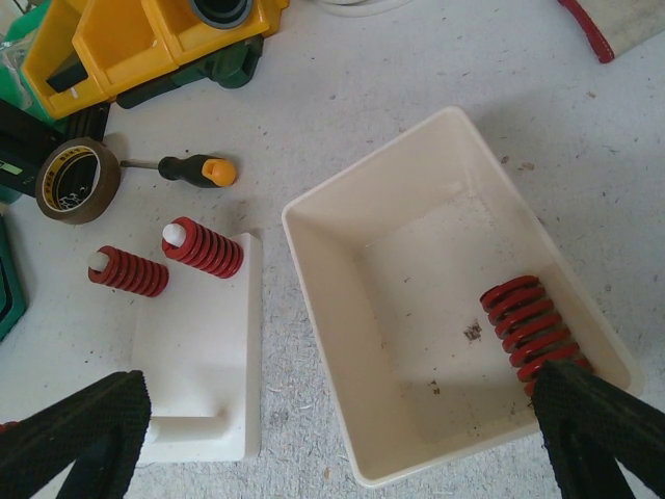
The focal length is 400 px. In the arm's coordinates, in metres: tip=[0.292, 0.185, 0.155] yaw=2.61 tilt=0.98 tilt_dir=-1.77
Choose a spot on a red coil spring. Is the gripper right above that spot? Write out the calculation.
Red coil spring: at (206, 250)
Spot straight below the gripper: (457, 413)
Gap right in the image ≈ -0.144 m
Gap up in the image ≈ 0.105 m
Image right, in the arm's axes = (cos(yaw), sin(yaw)) = (cos(2.61), sin(2.61)) = (-0.862, 0.507)
Image up, in the arm's axes = (-sin(yaw), cos(yaw)) = (-0.507, -0.862)
Move = gap right × image right + gap up × image up = -0.144 × (-0.862, 0.507) + 0.105 × (-0.507, -0.862) = (0.071, -0.164) m
Goal = tip + move = (0.292, 0.185) + (0.071, -0.164) = (0.363, 0.021) m
Distance to move = √(0.071² + (-0.164)²) = 0.179 m
Lined up (within 0.02 m)? 0.179 ≥ 0.02, so no
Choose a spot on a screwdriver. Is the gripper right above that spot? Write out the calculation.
Screwdriver: at (202, 171)
Spot straight below the gripper: (457, 413)
Gap right in the image ≈ -0.183 m
Gap up in the image ≈ 0.196 m
Image right, in the arm's axes = (cos(yaw), sin(yaw)) = (cos(2.61), sin(2.61)) = (-0.862, 0.507)
Image up, in the arm's axes = (-sin(yaw), cos(yaw)) = (-0.507, -0.862)
Move = gap right × image right + gap up × image up = -0.183 × (-0.862, 0.507) + 0.196 × (-0.507, -0.862) = (0.058, -0.262) m
Goal = tip + move = (0.292, 0.185) + (0.058, -0.262) = (0.350, -0.077) m
Distance to move = √(0.058² + (-0.262)²) = 0.268 m
Lined up (within 0.02 m)? 0.268 ≥ 0.02, so no
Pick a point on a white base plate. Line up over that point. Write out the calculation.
White base plate: at (197, 340)
Spot straight below the gripper: (457, 413)
Gap right in the image ≈ -0.178 m
Gap up in the image ≈ 0.054 m
Image right, in the arm's axes = (cos(yaw), sin(yaw)) = (cos(2.61), sin(2.61)) = (-0.862, 0.507)
Image up, in the arm's axes = (-sin(yaw), cos(yaw)) = (-0.507, -0.862)
Move = gap right × image right + gap up × image up = -0.178 × (-0.862, 0.507) + 0.054 × (-0.507, -0.862) = (0.126, -0.137) m
Goal = tip + move = (0.292, 0.185) + (0.126, -0.137) = (0.418, 0.048) m
Distance to move = √(0.126² + (-0.137)²) = 0.186 m
Lined up already (within 0.02 m)? 0.186 ≥ 0.02, so no
